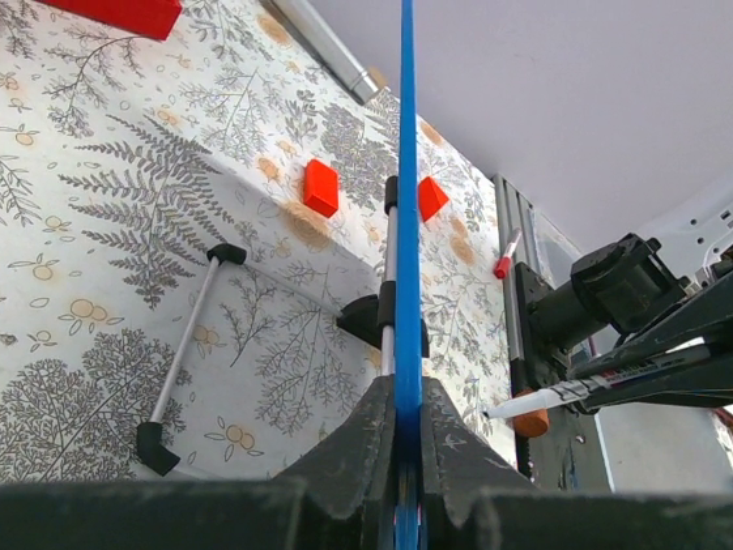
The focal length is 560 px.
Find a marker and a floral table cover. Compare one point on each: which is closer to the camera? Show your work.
Marker: at (571, 391), depth ≈ 27.8 cm
Floral table cover: at (79, 149), depth ≈ 32.2 cm
Comparison: 27.8 < 32.2
Closer to the camera: marker
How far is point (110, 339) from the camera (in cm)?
27.3
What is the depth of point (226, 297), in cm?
34.0
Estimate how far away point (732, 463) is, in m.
0.87
